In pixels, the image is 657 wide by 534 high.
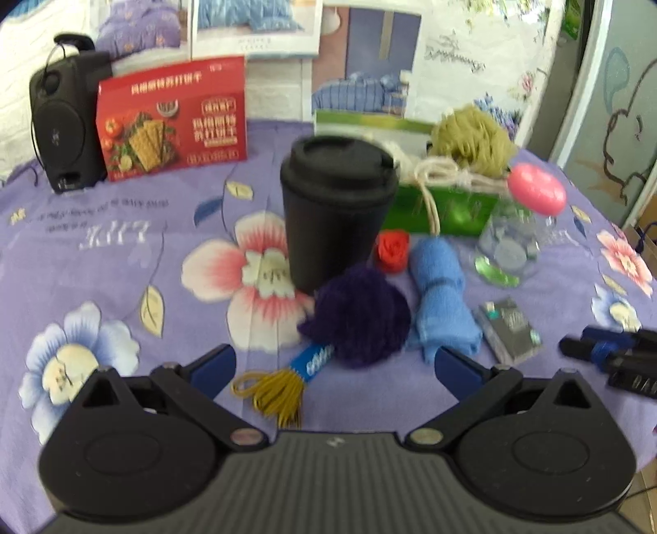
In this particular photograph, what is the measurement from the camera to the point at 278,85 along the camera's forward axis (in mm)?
458

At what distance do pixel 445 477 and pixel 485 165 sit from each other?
0.365 metres

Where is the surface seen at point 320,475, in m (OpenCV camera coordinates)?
(-0.003, 0.038, 0.048)

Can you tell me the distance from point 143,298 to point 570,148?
3.146 feet

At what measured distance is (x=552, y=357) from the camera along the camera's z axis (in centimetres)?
23.8

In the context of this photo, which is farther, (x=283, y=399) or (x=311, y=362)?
(x=311, y=362)

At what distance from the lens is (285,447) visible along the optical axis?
55 millimetres

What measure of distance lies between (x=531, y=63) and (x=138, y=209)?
78.3 centimetres

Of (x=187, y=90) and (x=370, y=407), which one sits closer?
(x=370, y=407)

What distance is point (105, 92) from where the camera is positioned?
0.927ft

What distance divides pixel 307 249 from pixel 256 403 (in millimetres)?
117

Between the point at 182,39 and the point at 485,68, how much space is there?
56.2 centimetres

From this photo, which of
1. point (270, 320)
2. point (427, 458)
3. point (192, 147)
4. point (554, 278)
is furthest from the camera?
point (192, 147)

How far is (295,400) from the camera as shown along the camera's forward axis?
0.601 ft

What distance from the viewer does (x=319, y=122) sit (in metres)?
0.437

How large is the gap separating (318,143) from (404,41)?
37.0 cm

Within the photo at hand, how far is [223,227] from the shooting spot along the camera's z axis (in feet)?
1.021

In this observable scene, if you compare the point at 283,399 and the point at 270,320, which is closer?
the point at 283,399

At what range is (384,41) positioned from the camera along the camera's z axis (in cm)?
40.1

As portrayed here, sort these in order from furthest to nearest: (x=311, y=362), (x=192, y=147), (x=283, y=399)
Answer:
(x=192, y=147) > (x=311, y=362) > (x=283, y=399)

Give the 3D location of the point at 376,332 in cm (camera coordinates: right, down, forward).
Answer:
(2.3, 3.6, 18.5)

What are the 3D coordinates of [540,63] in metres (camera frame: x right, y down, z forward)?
(0.453, -0.468, 0.447)

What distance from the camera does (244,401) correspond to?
18.6 centimetres
